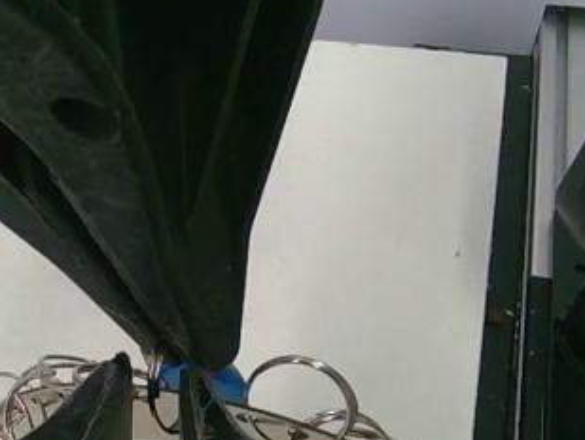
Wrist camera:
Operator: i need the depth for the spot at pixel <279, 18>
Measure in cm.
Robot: The camera is 13.9 centimetres from the spot at pixel <279, 18>.
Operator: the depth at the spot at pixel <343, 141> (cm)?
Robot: Close to 53.7 centimetres.
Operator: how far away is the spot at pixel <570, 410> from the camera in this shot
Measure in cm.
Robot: 39.7 centimetres.
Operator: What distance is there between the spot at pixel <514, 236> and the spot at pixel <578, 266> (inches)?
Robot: Just about 1.6 inches.
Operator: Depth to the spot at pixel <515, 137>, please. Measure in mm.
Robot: Estimated at 542 millimetres.
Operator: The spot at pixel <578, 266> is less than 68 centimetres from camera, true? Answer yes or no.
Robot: yes
